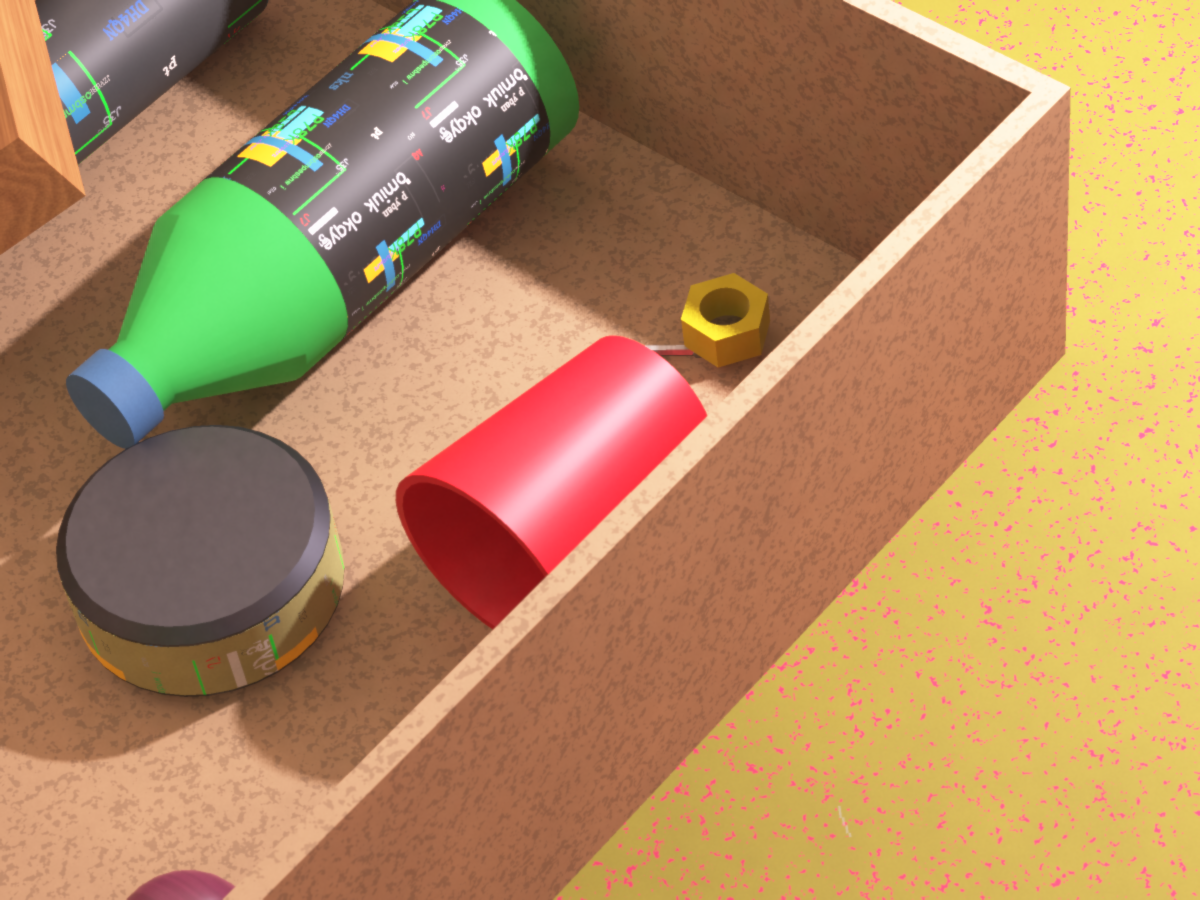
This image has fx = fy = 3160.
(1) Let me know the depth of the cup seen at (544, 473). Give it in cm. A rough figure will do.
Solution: 93 cm
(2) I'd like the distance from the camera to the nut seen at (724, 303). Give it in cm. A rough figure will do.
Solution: 104 cm
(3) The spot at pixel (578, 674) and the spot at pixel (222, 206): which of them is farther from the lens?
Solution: the spot at pixel (222, 206)
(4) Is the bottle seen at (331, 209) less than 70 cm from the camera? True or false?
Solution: false
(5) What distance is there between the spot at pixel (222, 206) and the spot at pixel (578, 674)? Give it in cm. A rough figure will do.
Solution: 23 cm
